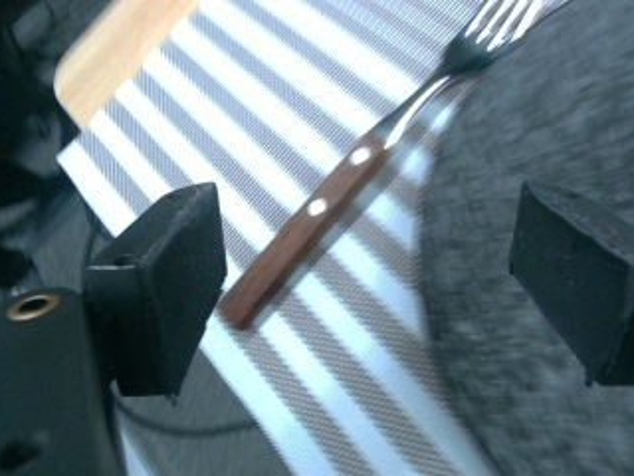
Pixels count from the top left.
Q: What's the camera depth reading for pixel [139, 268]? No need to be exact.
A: ~7 centimeters.
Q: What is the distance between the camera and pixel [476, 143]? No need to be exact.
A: ~15 centimeters.
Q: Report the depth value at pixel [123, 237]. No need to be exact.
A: ~8 centimeters.
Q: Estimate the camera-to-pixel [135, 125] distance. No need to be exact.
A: ~24 centimeters.
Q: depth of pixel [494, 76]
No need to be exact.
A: ~15 centimeters.
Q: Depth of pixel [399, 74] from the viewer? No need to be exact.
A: ~19 centimeters.
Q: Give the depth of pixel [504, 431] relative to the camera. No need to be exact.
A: ~13 centimeters.
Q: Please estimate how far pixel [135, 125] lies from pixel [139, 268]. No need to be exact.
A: ~19 centimeters.
